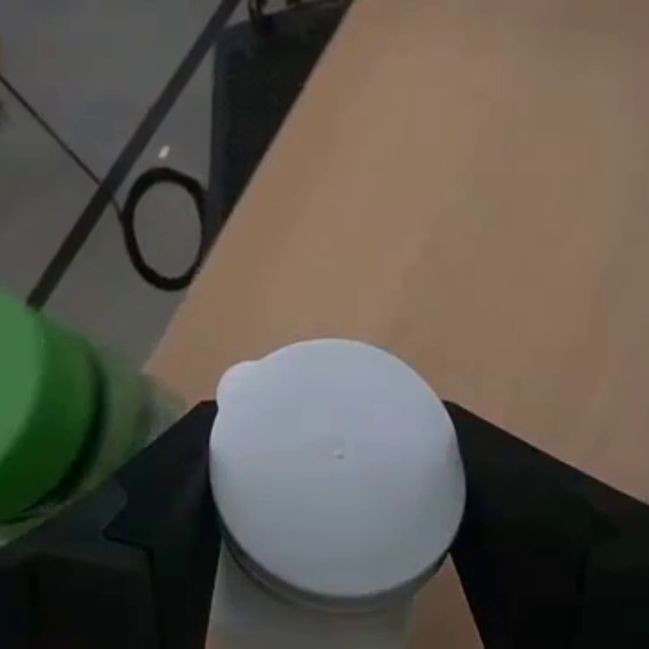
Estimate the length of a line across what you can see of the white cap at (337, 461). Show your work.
Real size ≈ 4.0 cm
Edges: (337, 339), (337, 606)
Size in the image = 606 - 339 = 267 px
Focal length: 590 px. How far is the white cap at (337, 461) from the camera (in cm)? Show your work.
Distance from the camera = focal length * real size / size in the image = 590 * 4.0 / 267 = 8.8 cm
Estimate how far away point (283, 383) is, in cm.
9.3
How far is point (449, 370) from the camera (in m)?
0.18
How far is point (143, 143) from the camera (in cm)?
176.4
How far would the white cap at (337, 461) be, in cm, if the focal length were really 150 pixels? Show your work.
Distance from the camera = focal length * real size / size in the image = 150 * 4.0 / 267 = 2.2 cm
